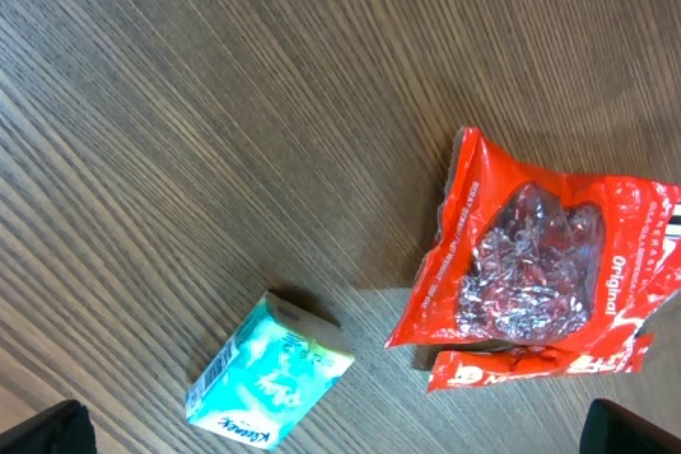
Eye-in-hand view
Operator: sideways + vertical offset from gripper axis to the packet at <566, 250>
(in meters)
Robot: right by 0.106 / down by 0.027
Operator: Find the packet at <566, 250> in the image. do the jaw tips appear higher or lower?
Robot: lower
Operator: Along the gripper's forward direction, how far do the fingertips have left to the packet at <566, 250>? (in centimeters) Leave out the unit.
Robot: 13.2
